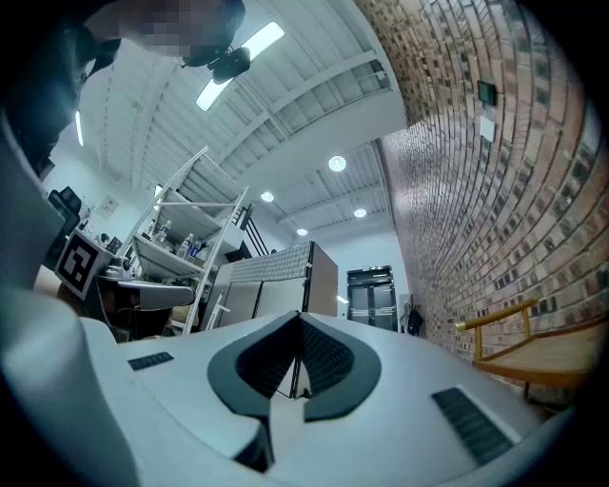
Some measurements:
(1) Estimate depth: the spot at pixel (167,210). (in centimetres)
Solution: About 100.4 centimetres
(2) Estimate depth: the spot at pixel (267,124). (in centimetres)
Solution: About 155.5 centimetres
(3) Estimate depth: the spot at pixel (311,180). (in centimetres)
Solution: About 533.1 centimetres
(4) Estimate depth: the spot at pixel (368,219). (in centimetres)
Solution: About 644.6 centimetres
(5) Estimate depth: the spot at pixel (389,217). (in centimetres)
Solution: About 574.9 centimetres
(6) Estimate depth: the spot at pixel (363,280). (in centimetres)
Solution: About 541.7 centimetres
